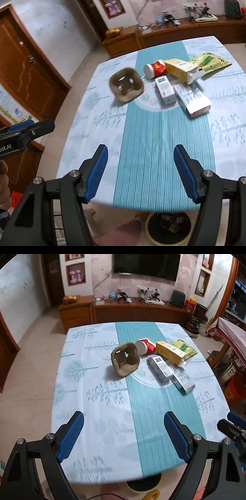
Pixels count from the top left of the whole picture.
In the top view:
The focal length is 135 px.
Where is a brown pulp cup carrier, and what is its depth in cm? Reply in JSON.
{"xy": [126, 87], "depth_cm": 45.7}
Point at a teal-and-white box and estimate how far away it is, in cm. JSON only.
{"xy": [193, 99], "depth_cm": 32.6}
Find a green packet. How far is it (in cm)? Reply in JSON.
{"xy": [209, 62], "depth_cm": 38.4}
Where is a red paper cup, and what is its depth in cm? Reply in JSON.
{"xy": [156, 68], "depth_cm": 43.6}
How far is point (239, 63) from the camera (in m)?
1.19
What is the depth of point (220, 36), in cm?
138.4
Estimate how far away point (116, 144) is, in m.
0.35
